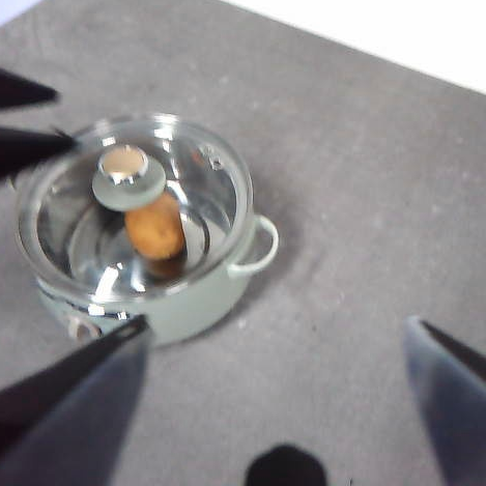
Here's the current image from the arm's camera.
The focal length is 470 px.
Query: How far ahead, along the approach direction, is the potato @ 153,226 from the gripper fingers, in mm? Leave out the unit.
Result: 361
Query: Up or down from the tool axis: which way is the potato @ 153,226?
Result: down
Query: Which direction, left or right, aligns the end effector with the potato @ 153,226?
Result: left
